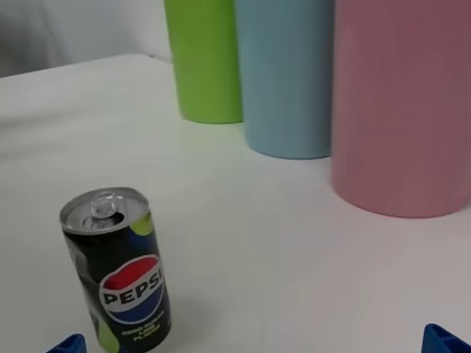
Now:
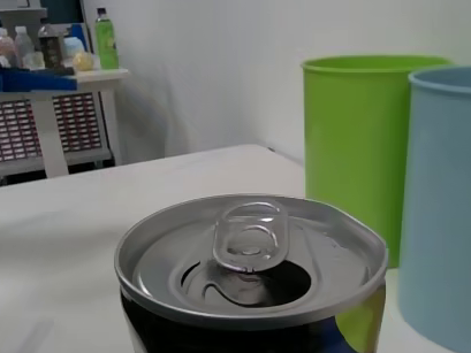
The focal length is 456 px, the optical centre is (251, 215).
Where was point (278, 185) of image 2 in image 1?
[154, 79]
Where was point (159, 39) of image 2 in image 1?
out of view
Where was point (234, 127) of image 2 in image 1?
[113, 39]
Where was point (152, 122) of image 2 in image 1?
[30, 48]
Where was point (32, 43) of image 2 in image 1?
out of view
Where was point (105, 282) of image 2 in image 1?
[7, 148]
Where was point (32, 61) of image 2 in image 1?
out of view
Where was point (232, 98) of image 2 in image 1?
[108, 10]
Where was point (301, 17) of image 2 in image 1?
out of view
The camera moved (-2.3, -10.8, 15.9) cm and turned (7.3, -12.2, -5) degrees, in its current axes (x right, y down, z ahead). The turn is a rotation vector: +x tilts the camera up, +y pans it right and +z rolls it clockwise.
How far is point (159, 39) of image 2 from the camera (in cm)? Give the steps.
Match in image 1: out of view, so can't triangulate
Estimated depth ≈ 160.6 cm
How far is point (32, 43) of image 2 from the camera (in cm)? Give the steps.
Match in image 1: out of view, so can't triangulate
Estimated depth ≈ 164.2 cm
